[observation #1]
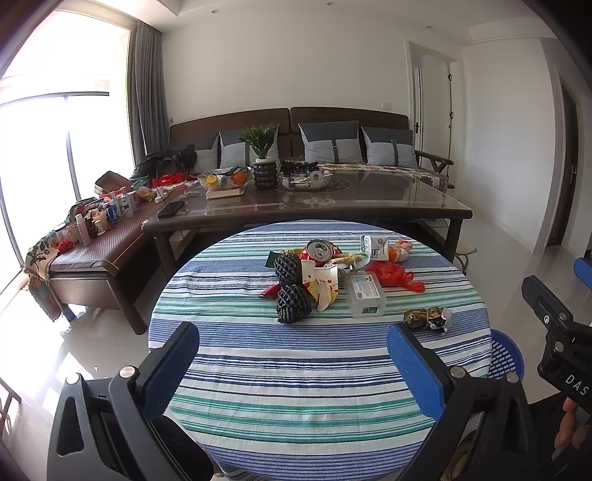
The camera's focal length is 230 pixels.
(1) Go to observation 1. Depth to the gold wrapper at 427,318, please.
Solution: 30.4 centimetres.
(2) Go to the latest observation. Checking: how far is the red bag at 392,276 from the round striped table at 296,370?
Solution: 24.8 centimetres.
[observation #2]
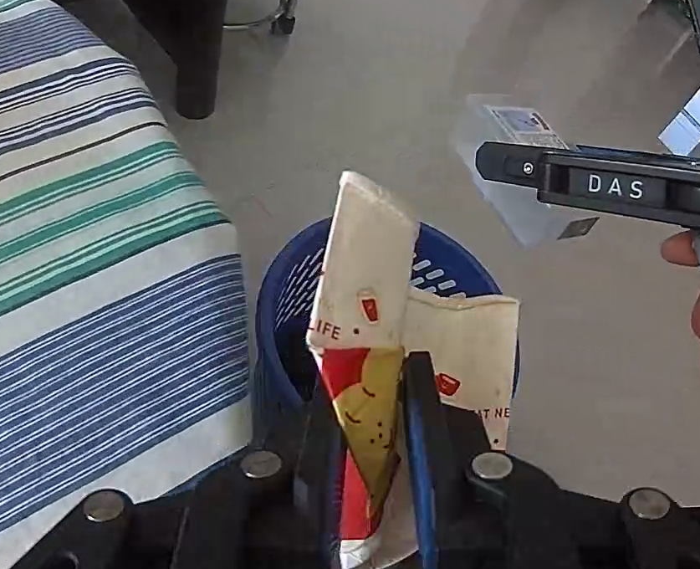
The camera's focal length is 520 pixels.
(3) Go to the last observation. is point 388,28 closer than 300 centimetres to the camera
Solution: Yep.
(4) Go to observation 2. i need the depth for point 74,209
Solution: 18.6 centimetres.
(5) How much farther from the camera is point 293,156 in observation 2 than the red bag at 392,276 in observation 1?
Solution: 45.0 centimetres.
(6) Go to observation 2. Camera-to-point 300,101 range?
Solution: 92.3 centimetres.
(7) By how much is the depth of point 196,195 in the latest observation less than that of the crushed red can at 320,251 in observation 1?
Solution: 23.1 centimetres.
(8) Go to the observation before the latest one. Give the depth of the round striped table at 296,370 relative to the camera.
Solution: 27.3 centimetres.
